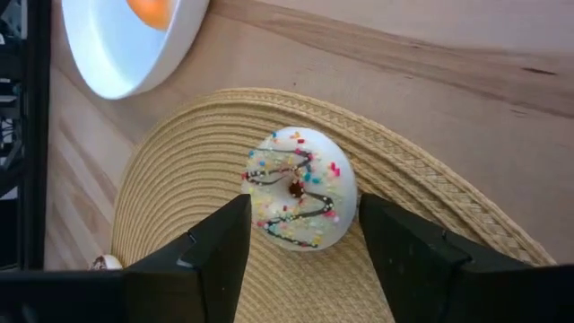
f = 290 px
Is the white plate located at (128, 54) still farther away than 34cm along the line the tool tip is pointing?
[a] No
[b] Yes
a
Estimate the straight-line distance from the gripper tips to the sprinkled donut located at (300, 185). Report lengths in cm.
1.2cm
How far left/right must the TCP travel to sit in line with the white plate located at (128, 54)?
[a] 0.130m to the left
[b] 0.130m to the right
a
